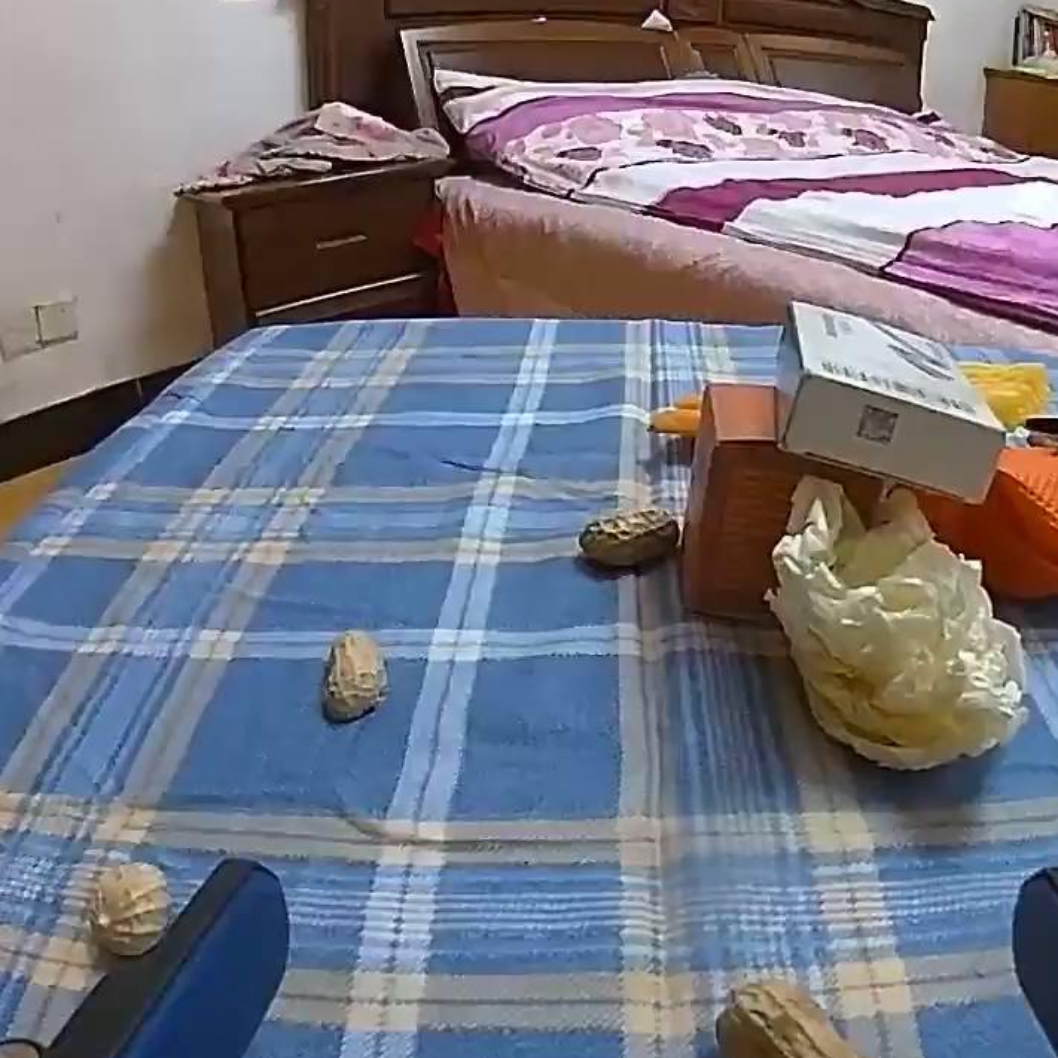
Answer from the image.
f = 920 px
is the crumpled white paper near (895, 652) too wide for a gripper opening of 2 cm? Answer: yes
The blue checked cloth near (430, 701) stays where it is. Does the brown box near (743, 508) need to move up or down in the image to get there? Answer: down
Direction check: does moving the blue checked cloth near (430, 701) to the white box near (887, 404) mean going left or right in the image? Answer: right
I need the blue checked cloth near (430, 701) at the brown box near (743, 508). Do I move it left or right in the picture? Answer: right
